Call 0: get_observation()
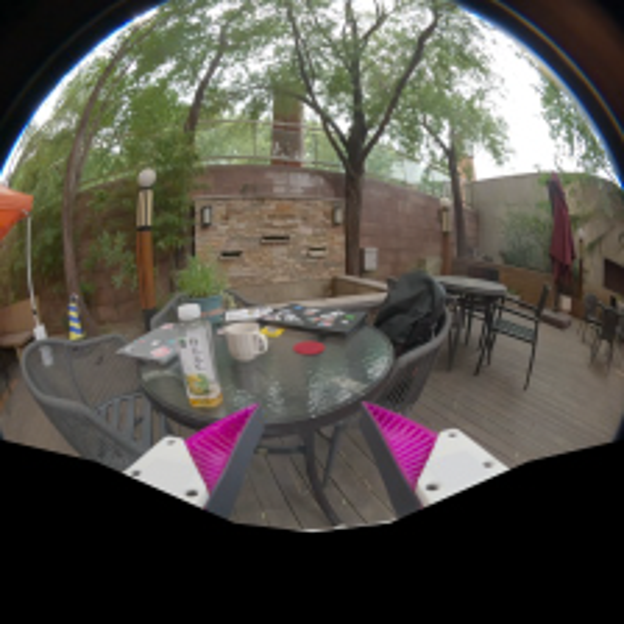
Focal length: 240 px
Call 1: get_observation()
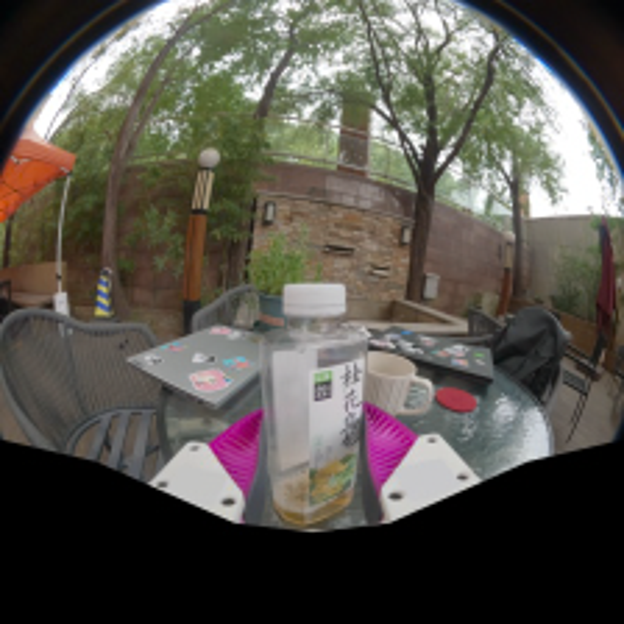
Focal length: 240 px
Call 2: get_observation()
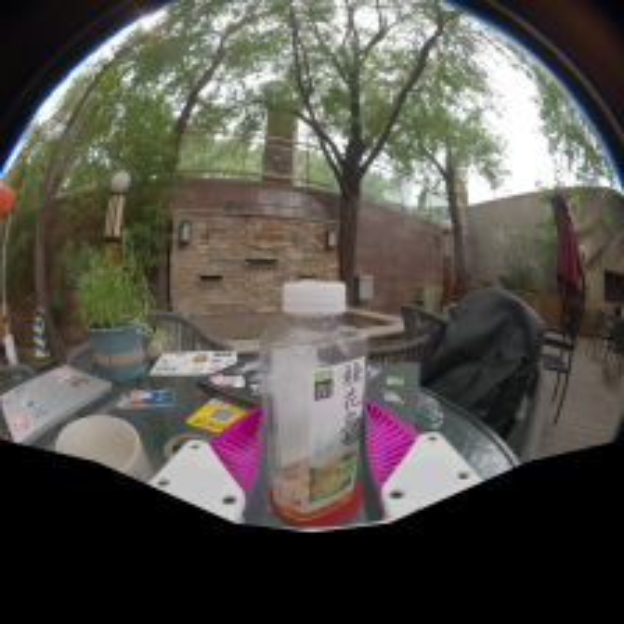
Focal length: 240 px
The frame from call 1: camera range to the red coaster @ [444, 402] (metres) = 0.37
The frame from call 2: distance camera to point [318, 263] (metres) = 3.80
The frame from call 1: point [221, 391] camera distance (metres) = 0.32
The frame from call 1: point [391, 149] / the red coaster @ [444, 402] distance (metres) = 4.44
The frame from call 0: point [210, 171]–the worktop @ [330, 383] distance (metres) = 3.83
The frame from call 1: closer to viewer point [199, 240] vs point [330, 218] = point [199, 240]
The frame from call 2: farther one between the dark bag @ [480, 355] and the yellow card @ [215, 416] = dark bag
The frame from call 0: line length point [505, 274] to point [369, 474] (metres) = 4.10
